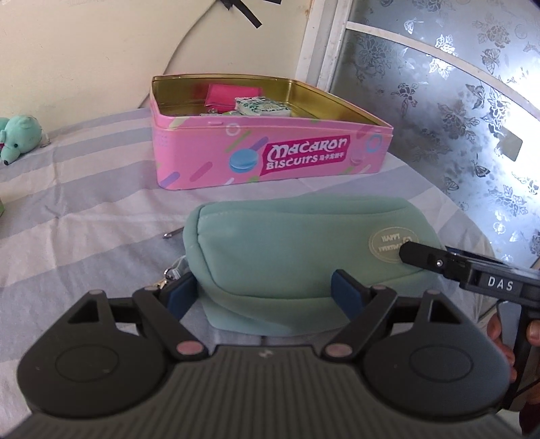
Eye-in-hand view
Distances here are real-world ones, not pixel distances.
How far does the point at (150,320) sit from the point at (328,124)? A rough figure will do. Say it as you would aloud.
Twenty-four centimetres.
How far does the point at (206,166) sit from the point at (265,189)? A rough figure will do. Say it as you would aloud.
Six centimetres.
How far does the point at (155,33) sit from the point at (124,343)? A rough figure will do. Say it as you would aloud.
Fifty-one centimetres.
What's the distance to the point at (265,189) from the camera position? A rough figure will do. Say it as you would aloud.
Twenty-five centimetres.
